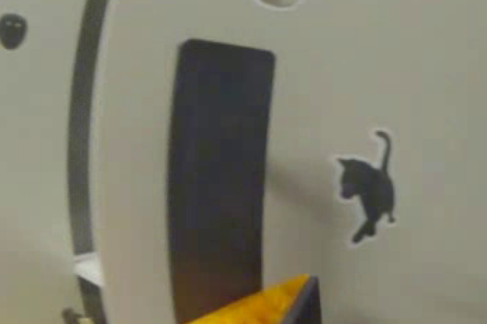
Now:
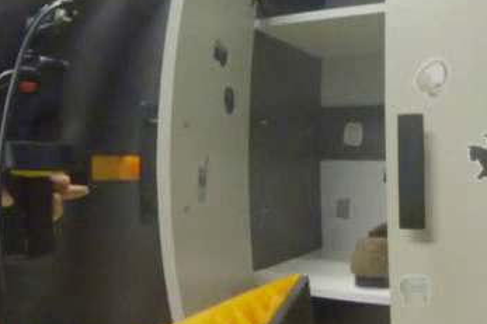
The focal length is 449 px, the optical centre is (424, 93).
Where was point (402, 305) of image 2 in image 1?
out of view
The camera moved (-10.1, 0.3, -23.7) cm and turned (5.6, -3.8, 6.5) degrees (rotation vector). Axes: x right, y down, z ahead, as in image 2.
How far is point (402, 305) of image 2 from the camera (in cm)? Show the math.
Match in image 1: out of view, so can't triangulate
Depth ≈ 53.3 cm
